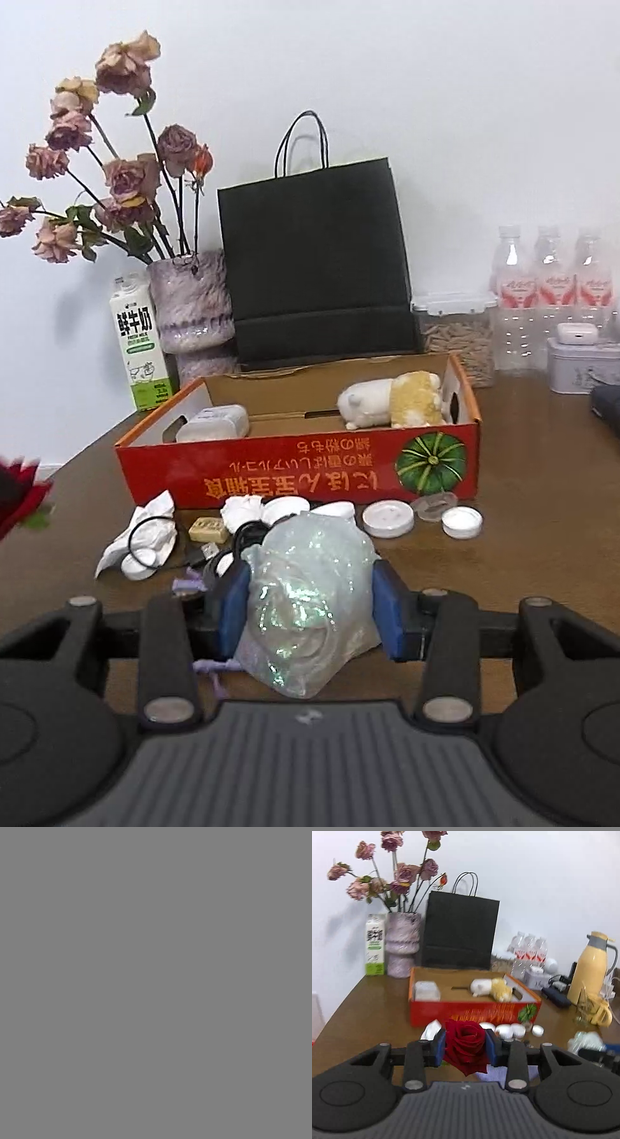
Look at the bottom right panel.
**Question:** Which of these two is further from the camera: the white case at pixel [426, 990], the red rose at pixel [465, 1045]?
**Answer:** white case

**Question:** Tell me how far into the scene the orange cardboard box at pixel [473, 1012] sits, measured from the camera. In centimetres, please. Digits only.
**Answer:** 38.8

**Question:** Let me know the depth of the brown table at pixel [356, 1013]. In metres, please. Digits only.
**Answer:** 0.377

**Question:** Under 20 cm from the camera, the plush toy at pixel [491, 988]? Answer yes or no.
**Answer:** no

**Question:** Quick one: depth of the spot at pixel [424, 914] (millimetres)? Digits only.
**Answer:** 643

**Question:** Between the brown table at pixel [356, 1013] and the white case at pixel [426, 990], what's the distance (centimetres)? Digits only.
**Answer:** 20.0

